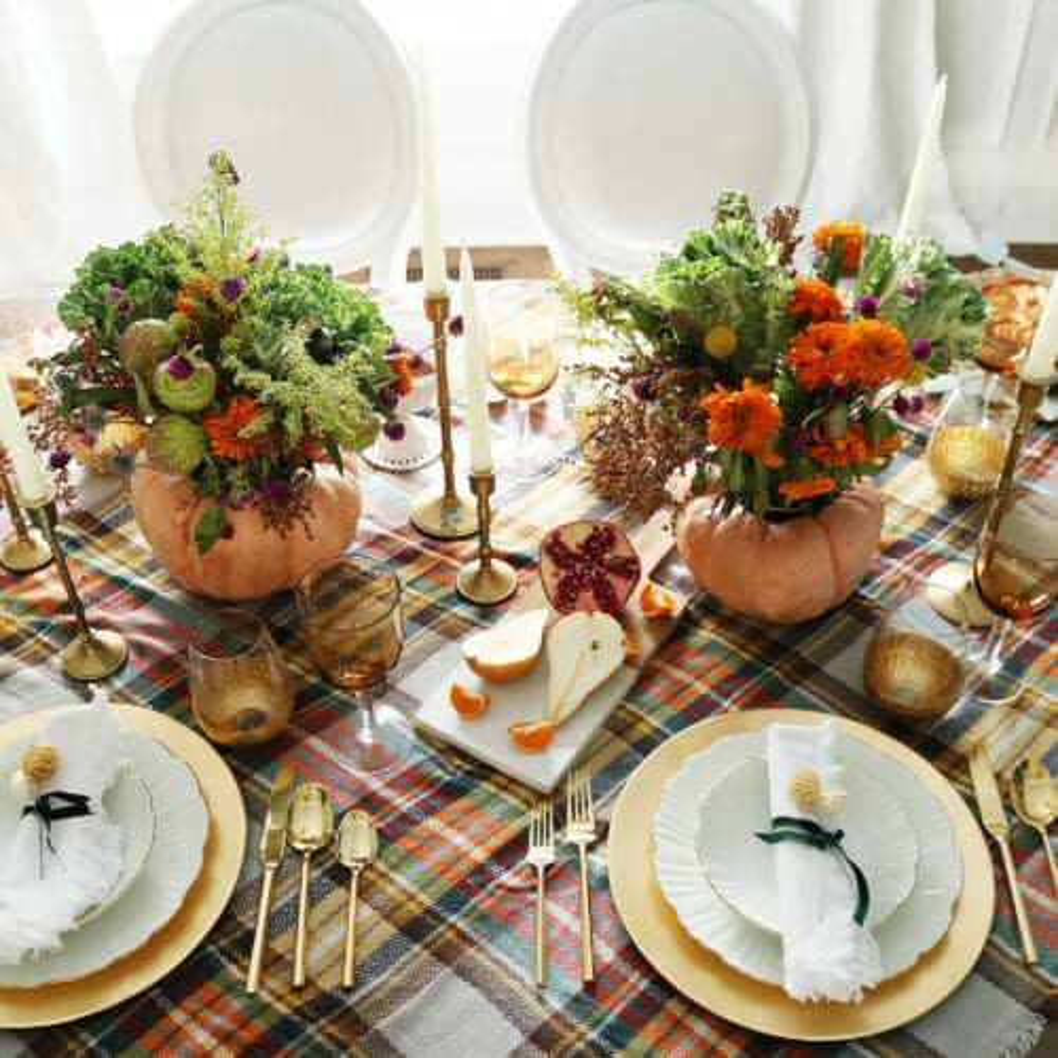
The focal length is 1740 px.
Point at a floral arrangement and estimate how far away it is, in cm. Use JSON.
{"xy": [767, 362], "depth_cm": 165.4}
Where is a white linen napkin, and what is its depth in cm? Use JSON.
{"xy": [815, 879], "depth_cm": 144.9}
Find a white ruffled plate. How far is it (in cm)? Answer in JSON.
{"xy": [769, 946], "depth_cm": 146.2}
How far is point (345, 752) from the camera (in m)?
1.668
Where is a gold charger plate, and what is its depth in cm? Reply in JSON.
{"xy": [769, 997], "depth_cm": 144.7}
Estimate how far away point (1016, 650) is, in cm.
175.4
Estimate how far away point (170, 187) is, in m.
2.579
